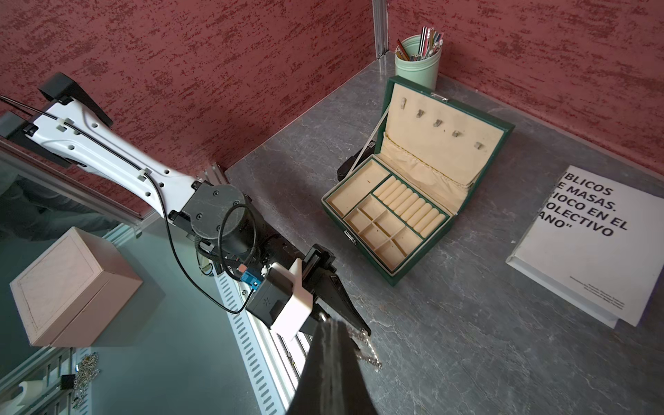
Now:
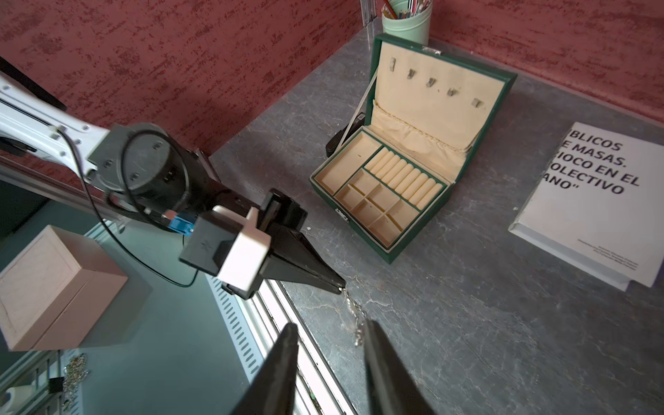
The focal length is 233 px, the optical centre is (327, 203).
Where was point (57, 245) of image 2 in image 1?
[80, 246]
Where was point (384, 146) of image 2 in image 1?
[392, 175]
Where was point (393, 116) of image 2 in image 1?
[402, 148]
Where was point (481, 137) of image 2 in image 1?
[482, 176]
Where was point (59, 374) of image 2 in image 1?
[70, 371]
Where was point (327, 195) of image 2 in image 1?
[337, 217]
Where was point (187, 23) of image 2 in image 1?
[217, 51]
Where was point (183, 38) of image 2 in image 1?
[213, 65]
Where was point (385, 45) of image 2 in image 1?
[397, 86]
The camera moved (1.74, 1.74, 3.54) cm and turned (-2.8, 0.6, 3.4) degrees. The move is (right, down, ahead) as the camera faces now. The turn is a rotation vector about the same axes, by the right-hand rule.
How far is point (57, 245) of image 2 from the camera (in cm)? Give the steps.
Match in image 1: (80, 246)
Lens distortion: small
With the camera's turn undone = (80, 246) rotated by (2.8, -0.6, -3.4) degrees = (80, 249)
Parallax in x = 80 − 57 = 23 px
Pixels from centre = 80 − 327 = -247 px
Depth = (focal length × move right − pixels from centre × move ahead) / parallax = (233 × 1.74 − (-247) × 3.54) / 23 = (405.42 − (-874.38)) / 23 = 1279.8 / 23 = 55.6 cm
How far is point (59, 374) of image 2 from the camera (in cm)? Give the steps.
Match in image 1: (70, 371)
Lens distortion: small, but non-square pixels can throw off triangulation
Depth by eye ≈ 52.9 cm
